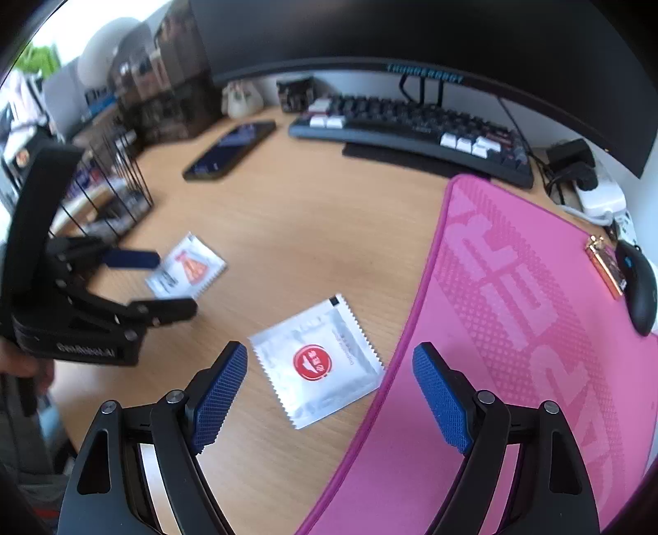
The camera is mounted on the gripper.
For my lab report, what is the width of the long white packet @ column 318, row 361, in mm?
Approx. 63 millimeters.
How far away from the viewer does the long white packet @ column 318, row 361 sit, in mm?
Approx. 143 millimeters.
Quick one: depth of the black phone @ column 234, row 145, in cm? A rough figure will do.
Approx. 30 centimeters.
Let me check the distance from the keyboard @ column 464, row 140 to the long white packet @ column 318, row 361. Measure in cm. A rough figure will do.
Approx. 27 centimeters.
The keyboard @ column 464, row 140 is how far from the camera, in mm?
Approx. 228 millimeters.
